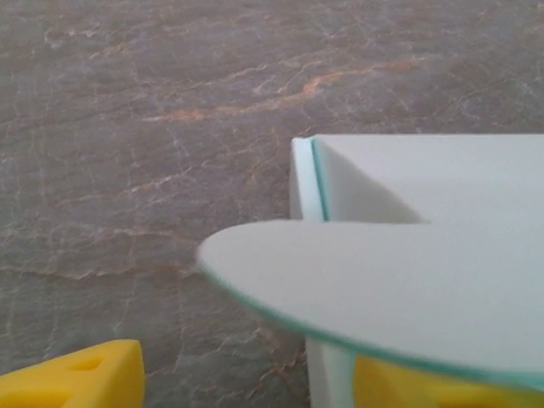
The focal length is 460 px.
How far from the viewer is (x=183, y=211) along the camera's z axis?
0.658 ft

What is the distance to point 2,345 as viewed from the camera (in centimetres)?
15.5

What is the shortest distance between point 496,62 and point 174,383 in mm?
274

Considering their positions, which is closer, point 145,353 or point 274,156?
point 145,353

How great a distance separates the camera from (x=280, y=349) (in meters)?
0.16

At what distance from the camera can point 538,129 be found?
25.2cm

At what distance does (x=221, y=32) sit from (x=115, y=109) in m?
0.11

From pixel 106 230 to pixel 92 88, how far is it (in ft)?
0.37

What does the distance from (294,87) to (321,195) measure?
0.13m

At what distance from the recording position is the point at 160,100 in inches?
10.20

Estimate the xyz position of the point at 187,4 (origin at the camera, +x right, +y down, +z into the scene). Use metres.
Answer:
(-0.066, -0.155, 0.349)

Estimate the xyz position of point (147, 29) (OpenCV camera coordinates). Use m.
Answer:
(-0.088, -0.123, 0.318)

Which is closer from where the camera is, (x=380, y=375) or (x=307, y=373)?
(x=380, y=375)

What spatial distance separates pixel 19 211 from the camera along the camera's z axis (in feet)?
0.65

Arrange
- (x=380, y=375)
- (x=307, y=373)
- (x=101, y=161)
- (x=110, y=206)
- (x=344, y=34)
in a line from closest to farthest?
(x=380, y=375)
(x=307, y=373)
(x=110, y=206)
(x=101, y=161)
(x=344, y=34)

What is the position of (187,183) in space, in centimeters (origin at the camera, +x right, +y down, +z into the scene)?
(-4.0, -1.0, 21.3)

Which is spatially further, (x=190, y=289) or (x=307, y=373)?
(x=190, y=289)

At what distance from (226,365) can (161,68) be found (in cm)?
19.7

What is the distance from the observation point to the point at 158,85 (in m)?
0.27

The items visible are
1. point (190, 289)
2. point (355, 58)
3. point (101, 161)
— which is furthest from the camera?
point (355, 58)

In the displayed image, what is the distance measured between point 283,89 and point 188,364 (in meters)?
0.17

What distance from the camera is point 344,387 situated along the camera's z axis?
11.1 cm

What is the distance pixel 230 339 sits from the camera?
0.16 m
